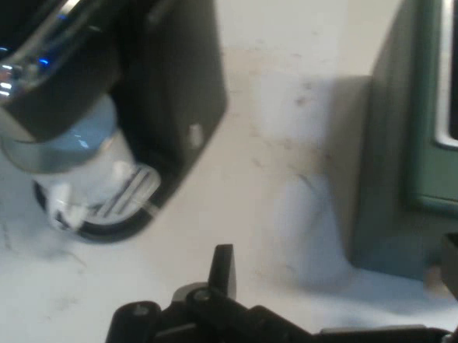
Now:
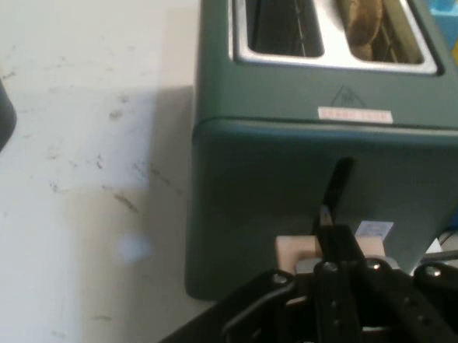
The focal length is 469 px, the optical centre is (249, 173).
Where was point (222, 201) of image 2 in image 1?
[404, 234]
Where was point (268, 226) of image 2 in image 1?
[431, 250]
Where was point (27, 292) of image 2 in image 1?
[240, 241]
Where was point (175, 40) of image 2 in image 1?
[353, 26]
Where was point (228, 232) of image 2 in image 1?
[400, 246]
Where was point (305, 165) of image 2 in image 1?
out of view
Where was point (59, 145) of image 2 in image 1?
[258, 125]
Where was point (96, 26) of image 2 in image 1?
[287, 7]
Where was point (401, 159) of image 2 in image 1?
out of view
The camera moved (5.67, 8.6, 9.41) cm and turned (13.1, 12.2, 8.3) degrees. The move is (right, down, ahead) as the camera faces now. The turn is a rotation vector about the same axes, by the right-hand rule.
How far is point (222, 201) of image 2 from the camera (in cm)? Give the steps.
Same point in image 1: (404, 234)
Lens distortion: small
Corrected for the turn = (404, 234) rotated by (-13.1, -12.2, -8.3) degrees = (319, 326)
Shift in y = 326 - 201 = 125 px
Pixels from centre = 326 - 173 = 153 px
Depth = (focal length * move down - pixels from centre * move ahead) / shift = (469 * 8.6 - 153 * 9.41) / 125 = (4033.4 - 1439.73) / 125 = 2593.67 / 125 = 20.7 cm
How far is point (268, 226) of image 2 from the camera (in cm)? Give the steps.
Same point in image 1: (431, 250)
Lens distortion: small
Corrected for the turn = (431, 250) rotated by (-13.1, -12.2, -8.3) degrees = (347, 337)
Shift in y = 337 - 226 = 111 px
Pixels from centre = 337 - 173 = 164 px
Depth = (focal length * move down - pixels from centre * move ahead) / shift = (469 * 8.6 - 164 * 9.41) / 111 = (4033.4 - 1543.24) / 111 = 2490.16 / 111 = 22.4 cm
